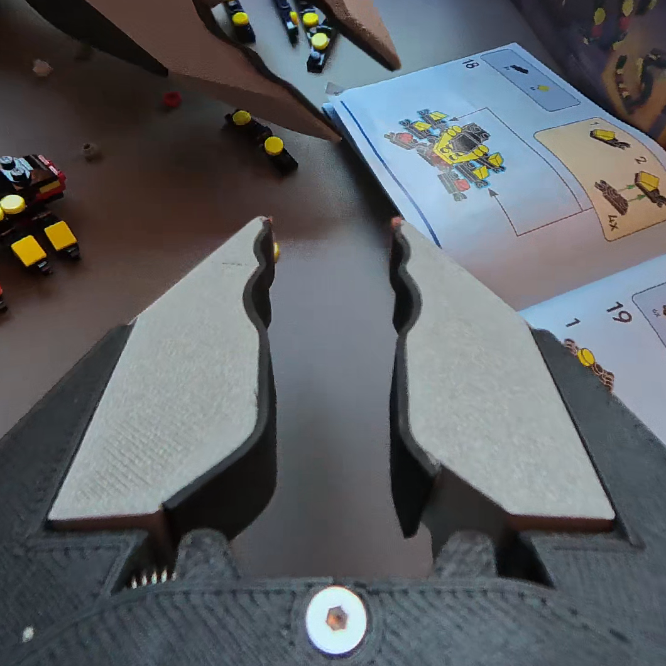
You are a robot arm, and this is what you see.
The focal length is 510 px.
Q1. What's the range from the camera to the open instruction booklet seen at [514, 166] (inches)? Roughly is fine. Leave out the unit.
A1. 7

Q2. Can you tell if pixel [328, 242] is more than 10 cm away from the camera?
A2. yes

